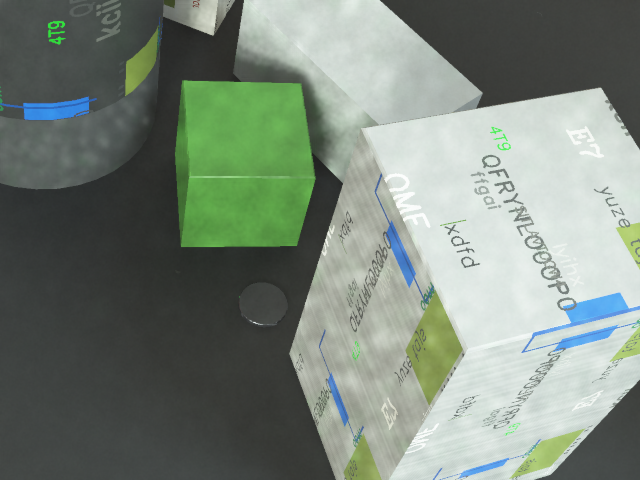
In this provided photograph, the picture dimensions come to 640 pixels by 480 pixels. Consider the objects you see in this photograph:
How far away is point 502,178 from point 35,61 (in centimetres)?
16.0

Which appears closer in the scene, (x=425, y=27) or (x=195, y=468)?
(x=195, y=468)

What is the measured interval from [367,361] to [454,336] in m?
0.061

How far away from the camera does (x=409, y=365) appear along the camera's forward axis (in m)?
0.274

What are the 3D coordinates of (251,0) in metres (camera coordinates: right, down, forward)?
(-0.026, -0.093, 0.410)

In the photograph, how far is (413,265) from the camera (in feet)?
0.850

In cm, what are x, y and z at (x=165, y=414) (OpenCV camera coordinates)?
(-5.2, 5.9, 35.6)

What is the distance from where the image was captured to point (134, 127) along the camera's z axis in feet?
1.310

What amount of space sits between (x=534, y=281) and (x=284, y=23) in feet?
0.620

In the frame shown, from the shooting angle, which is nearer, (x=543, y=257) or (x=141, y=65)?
(x=543, y=257)

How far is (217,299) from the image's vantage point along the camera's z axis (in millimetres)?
384

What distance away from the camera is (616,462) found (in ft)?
1.231

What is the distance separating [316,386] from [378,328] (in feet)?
0.231

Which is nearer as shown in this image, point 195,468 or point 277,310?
point 195,468

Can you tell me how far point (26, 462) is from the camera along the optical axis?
0.339m

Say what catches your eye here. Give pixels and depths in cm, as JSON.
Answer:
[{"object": "box", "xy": [476, 292], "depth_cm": 25.0}, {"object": "block", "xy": [347, 68], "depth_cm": 39.9}]

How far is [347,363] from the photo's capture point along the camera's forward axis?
31.9cm

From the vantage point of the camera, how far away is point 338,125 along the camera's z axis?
15.98 inches
